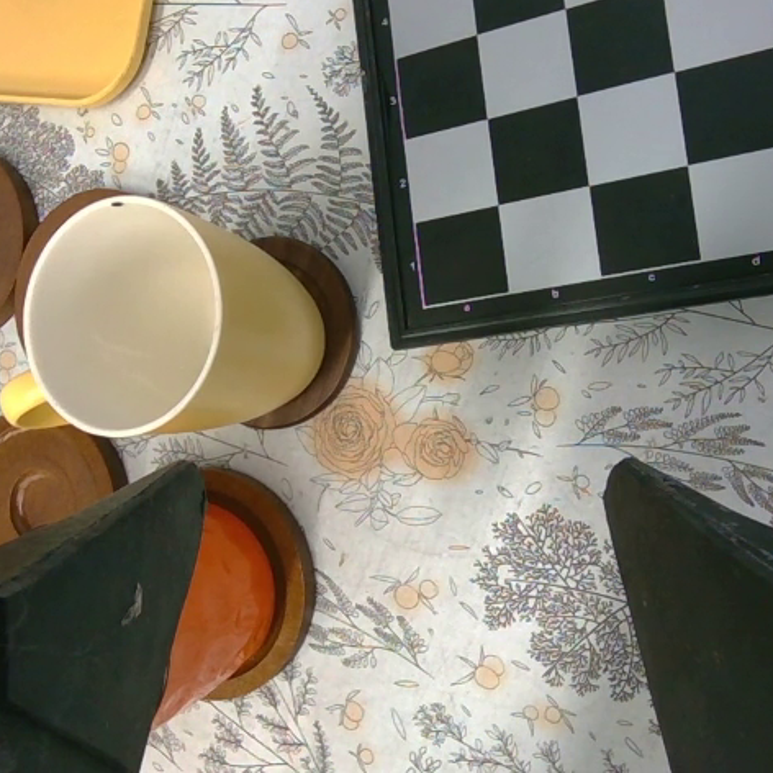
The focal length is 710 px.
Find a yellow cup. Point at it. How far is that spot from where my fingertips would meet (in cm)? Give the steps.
Where the fingertips would meet: at (404, 475), depth ≈ 14.9 cm
Yellow cup: at (149, 313), depth ≈ 27.1 cm
Forward = object depth - fingertip depth = 27.1 - 14.9 = 12.2 cm
Right of the fingertips ≈ -9.8 cm
Down from the fingertips ≈ -4.7 cm
Total distance = sqrt(forward^2 + right^2 + down^2) = sqrt(12.2^2 + (-9.8)^2 + (-4.7)^2) = 16.3 cm
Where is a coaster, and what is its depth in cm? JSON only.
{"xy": [341, 343], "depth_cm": 31.9}
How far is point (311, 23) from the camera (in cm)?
33.4
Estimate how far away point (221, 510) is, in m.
0.327
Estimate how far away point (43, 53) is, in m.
0.385
